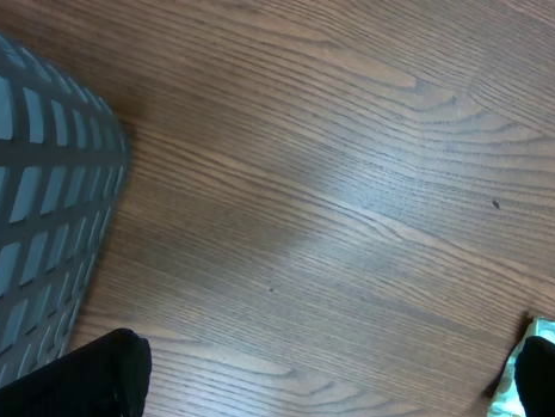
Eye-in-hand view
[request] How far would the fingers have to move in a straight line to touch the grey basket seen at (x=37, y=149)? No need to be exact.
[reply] 15 cm
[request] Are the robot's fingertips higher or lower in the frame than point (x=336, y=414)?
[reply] higher
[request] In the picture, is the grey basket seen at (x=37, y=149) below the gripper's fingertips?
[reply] no
